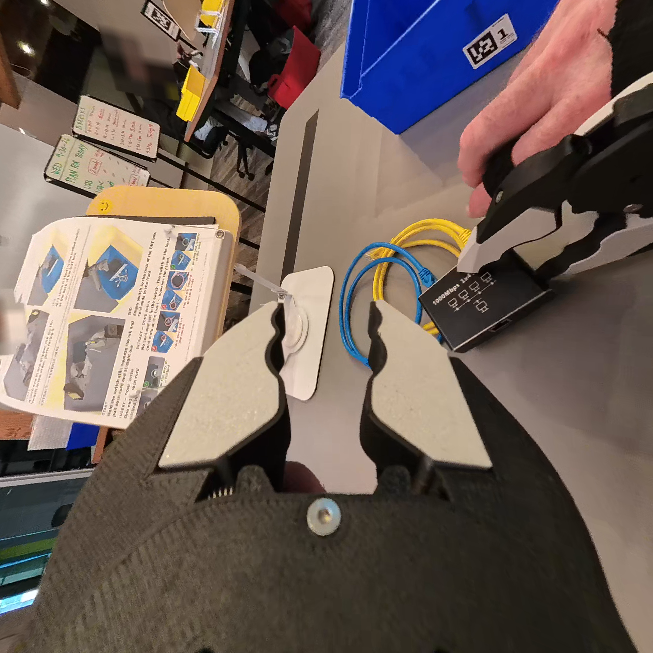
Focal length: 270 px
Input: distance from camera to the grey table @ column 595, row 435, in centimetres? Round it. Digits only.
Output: 19
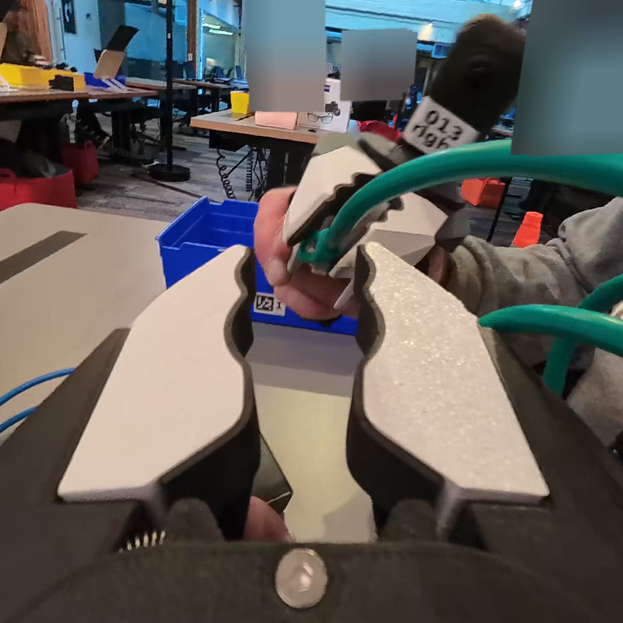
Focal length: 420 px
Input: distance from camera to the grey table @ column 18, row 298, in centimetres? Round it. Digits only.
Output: 53
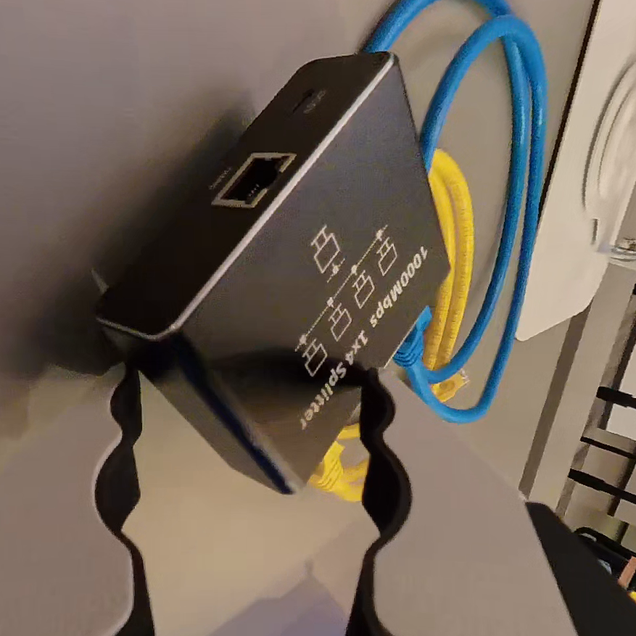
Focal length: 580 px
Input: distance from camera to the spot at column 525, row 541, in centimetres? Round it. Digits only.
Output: 8
